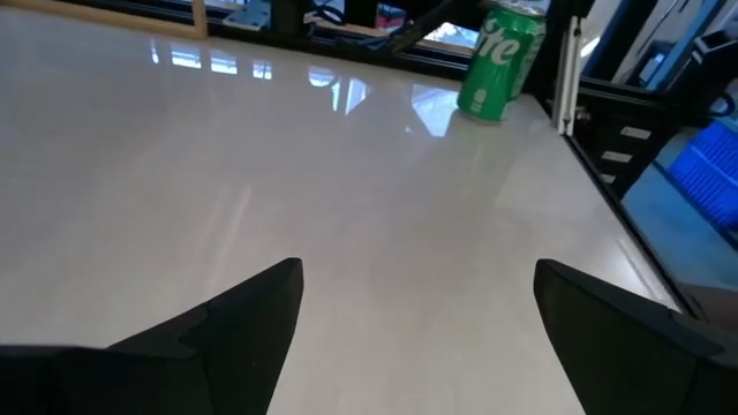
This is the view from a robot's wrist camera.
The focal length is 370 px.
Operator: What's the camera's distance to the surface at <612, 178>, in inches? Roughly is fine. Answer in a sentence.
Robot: The surface at <612, 178> is at a depth of 25 in.
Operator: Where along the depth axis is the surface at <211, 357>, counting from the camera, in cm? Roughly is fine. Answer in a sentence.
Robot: The surface at <211, 357> sits 6 cm from the camera.
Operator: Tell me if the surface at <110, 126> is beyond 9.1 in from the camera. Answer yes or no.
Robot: Yes
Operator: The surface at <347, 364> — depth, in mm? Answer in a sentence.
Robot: The surface at <347, 364> lies at roughly 205 mm from the camera.
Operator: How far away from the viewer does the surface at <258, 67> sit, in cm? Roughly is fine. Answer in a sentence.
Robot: Relative to the camera, the surface at <258, 67> sits at a depth of 46 cm.
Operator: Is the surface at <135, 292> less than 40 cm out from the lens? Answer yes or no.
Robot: Yes
